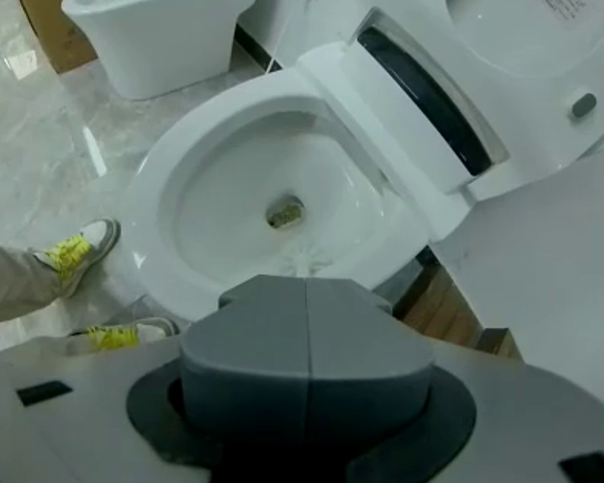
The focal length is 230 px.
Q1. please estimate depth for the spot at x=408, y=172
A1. Roughly 34 cm

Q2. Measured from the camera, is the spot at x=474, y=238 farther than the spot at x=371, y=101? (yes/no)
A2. Yes

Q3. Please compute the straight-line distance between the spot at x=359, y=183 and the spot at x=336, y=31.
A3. Roughly 49 cm

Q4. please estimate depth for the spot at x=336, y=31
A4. Roughly 51 cm

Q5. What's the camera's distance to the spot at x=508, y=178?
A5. Roughly 26 cm

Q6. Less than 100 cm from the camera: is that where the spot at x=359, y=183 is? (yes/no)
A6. Yes

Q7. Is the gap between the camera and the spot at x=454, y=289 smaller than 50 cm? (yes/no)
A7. No

